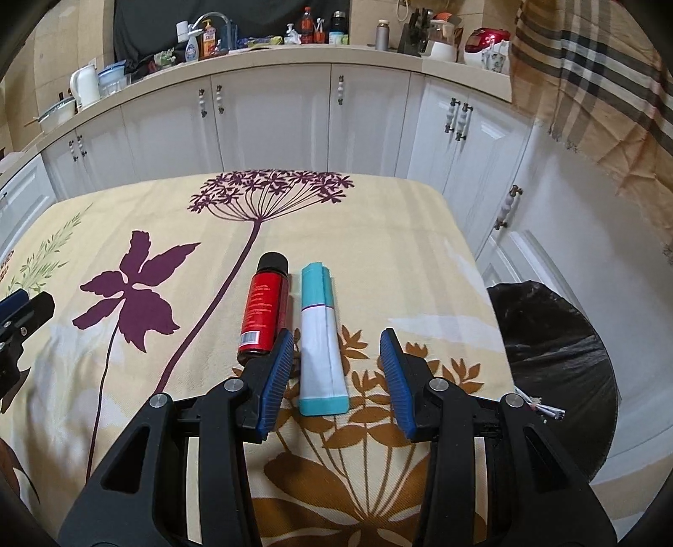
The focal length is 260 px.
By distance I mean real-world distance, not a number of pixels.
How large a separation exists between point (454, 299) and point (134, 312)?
8.85 inches

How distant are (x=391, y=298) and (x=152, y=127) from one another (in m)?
1.138

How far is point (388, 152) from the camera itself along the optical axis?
986 mm

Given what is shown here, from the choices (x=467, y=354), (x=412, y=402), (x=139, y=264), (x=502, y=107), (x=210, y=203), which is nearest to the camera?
(x=412, y=402)

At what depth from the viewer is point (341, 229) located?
0.205m

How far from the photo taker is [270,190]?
24.5 cm

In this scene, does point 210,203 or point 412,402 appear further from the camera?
point 210,203

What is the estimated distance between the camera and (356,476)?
3.58 inches

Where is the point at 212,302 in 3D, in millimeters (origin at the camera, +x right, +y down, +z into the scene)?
(-81, 21, 154)

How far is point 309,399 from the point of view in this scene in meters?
0.114

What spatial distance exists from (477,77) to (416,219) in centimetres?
56.4

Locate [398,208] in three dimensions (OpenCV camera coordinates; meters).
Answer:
(0.056, -0.058, 0.230)

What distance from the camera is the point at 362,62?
26.79 inches

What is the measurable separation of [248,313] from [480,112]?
2.335 ft

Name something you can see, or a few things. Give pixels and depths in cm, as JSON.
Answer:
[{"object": "flowered tablecloth", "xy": [379, 227], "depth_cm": 20.8}, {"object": "red bottle", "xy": [265, 307], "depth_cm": 13.0}]

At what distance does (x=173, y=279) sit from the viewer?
166 mm

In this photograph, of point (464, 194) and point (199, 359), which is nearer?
point (199, 359)

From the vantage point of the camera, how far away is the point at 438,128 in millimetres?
729
